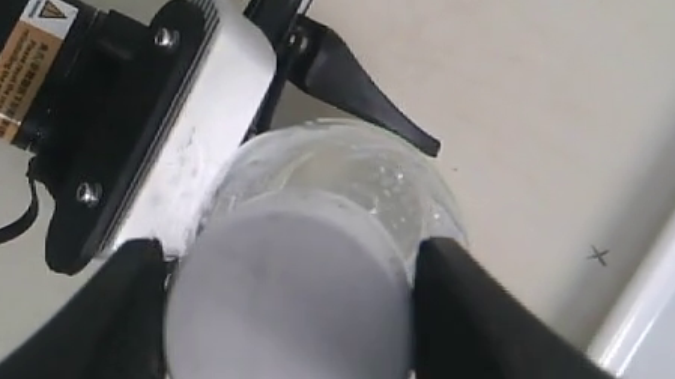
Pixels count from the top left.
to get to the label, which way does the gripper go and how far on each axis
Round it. 8 cm left, 0 cm up, 13 cm forward.
